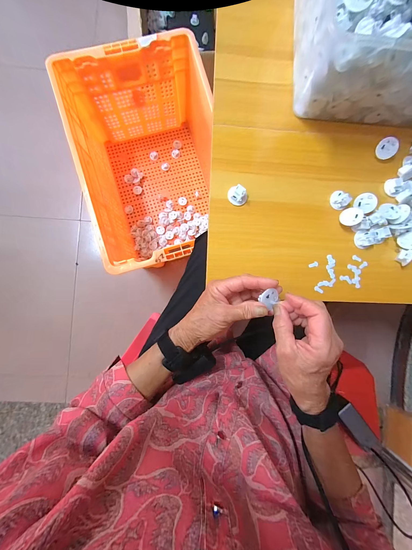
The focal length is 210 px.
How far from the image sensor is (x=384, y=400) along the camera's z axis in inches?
35.44

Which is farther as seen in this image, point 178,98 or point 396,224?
point 178,98

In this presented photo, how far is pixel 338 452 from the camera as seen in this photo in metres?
0.27

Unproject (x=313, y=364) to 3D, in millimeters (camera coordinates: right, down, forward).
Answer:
(121, 101, 239)

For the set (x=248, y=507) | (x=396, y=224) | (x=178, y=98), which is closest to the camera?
(x=248, y=507)

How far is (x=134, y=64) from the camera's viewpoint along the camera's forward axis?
23.15 inches

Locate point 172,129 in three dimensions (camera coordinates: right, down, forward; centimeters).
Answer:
(-13.8, -59.2, 86.5)

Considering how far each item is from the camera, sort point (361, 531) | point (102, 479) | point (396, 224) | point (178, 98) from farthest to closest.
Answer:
point (178, 98)
point (396, 224)
point (361, 531)
point (102, 479)

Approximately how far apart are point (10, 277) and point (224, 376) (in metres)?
1.21

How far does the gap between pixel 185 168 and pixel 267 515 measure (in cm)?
95.0

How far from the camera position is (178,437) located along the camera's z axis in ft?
0.83

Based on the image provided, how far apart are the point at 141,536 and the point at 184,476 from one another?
0.213 feet

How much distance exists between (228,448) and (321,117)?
53.1cm

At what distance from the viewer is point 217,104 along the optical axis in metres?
0.37

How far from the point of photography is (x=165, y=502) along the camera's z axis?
180 millimetres

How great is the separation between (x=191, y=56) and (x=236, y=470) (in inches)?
35.80

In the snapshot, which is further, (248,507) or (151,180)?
(151,180)

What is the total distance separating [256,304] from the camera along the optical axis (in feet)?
0.94

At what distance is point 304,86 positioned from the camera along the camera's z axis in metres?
0.33

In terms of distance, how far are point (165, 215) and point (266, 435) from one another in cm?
74.3

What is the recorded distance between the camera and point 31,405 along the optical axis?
0.82 m

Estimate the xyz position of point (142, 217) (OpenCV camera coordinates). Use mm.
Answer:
(-251, -228, 836)

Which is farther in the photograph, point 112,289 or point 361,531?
point 112,289
